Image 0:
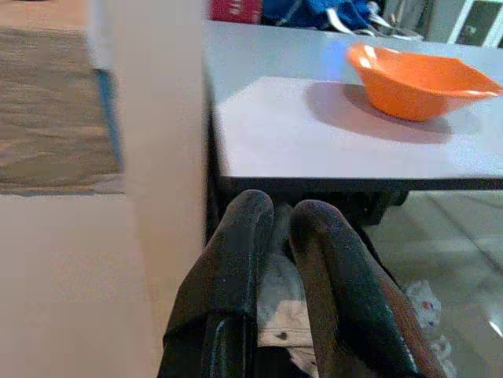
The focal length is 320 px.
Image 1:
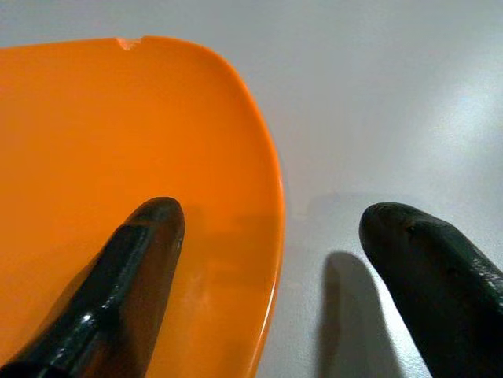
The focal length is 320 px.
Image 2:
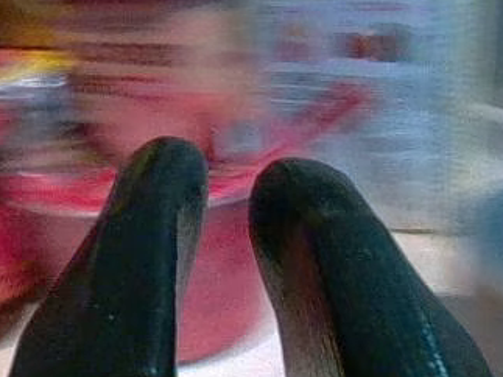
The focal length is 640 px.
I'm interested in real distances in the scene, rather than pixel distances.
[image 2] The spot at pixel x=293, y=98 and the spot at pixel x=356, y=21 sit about 55 mm from each other.
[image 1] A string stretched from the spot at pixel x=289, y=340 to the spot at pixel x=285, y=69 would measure 140 mm.
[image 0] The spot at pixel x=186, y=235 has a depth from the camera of 459 mm.
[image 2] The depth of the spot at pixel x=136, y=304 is 65 mm.
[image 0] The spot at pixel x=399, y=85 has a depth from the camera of 367 mm.
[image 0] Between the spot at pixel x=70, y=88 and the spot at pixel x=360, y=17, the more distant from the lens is the spot at pixel x=360, y=17.
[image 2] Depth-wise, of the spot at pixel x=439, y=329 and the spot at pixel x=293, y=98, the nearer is the spot at pixel x=439, y=329.
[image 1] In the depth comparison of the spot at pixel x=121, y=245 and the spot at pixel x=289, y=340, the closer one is the spot at pixel x=121, y=245.
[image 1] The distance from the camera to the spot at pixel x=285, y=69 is 178 mm.
